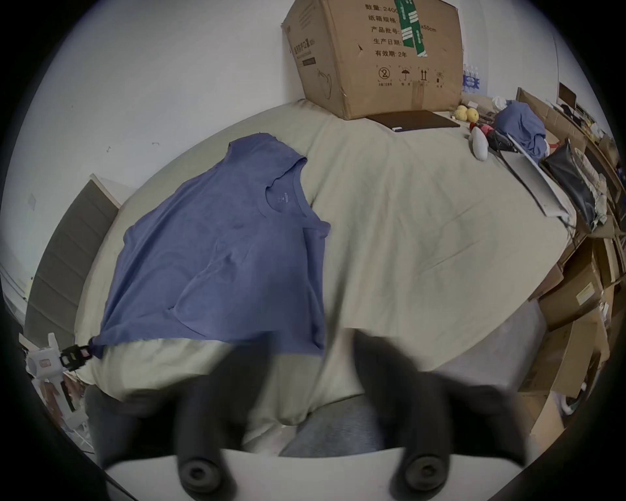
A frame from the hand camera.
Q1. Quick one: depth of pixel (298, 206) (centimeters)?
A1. I'd say 28.5 centimeters.

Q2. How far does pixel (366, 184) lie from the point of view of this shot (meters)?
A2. About 0.282 meters from the camera.

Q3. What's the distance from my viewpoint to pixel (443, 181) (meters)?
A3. Roughly 0.257 meters.

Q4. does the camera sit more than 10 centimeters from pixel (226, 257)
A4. Yes

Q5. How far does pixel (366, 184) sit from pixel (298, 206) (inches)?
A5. That's roughly 4.6 inches.

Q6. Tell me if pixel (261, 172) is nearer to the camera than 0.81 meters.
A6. Yes

